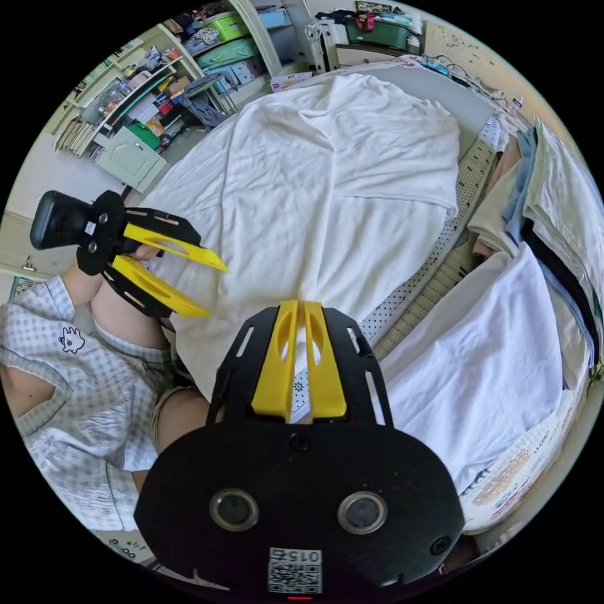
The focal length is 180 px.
distance camera to point <295, 287>: 24.4cm
range point <271, 241> to point <295, 287>: 8.3cm
Euclidean distance point <385, 301> to point <321, 160>: 27.4cm
point <391, 340> depth: 24.1cm
